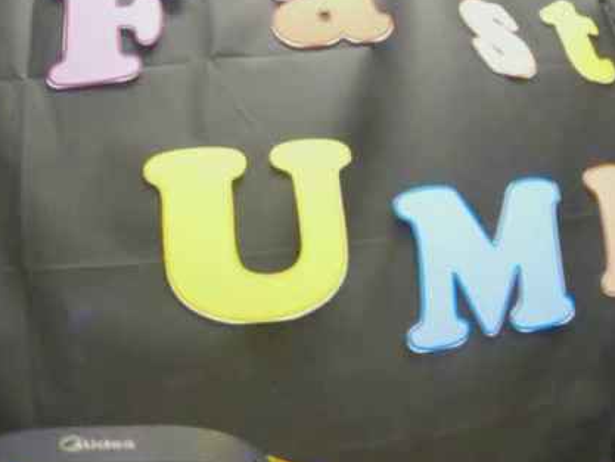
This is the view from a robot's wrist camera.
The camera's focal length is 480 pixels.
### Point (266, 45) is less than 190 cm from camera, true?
yes

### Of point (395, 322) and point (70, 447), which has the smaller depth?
That's point (70, 447).

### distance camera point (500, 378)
It's 81.9 cm away.

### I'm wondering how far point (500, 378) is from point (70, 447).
roughly 81.4 cm

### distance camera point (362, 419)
About 76.4 cm.

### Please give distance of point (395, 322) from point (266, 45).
Approximately 64.0 cm.

